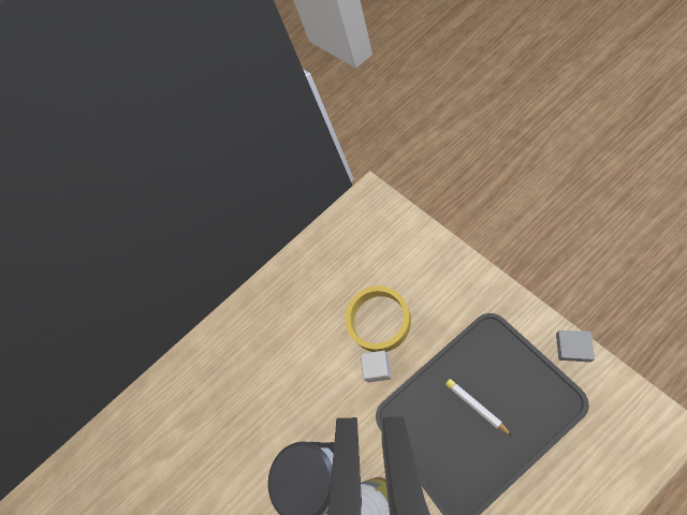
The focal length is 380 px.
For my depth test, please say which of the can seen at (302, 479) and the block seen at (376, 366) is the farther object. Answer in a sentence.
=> Comparing the can seen at (302, 479) with the block seen at (376, 366), the object at greater depth is the block.
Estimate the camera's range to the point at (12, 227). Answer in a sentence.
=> The depth of the point at (12, 227) is 19.2 in.
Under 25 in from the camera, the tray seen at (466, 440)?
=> Yep
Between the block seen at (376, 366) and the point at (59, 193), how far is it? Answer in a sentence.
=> The block seen at (376, 366) lies at a distance from the point at (59, 193) of about 18.5 in.
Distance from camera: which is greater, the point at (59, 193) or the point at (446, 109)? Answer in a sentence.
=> Between the point at (59, 193) and the point at (446, 109), the more distant from the lens is the point at (446, 109).
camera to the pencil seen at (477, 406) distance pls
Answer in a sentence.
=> From the viewpoint of this photo, the pencil seen at (477, 406) is 18.4 in away.
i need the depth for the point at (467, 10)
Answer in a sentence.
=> The estimated depth of the point at (467, 10) from the camera is 83.6 in.
